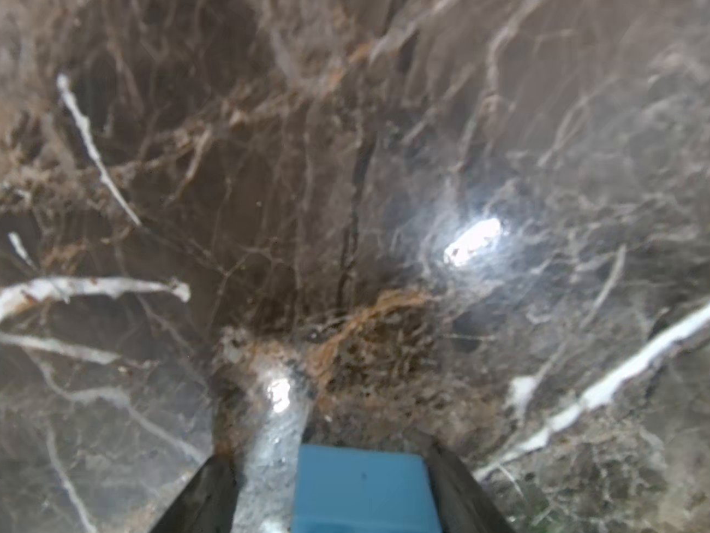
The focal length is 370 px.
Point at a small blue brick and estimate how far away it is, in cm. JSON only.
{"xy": [368, 531], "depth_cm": 8.1}
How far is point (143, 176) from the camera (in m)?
0.07
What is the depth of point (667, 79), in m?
0.07
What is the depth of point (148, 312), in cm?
8.2
